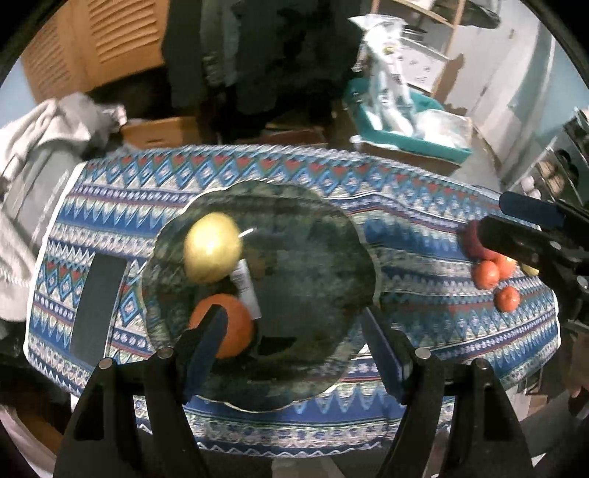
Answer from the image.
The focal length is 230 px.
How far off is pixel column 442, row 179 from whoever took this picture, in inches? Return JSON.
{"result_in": 12.8}
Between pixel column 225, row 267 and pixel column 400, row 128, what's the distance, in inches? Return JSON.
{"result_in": 20.5}
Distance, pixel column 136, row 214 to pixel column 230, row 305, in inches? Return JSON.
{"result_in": 8.4}
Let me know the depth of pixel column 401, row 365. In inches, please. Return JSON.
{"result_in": 2.6}
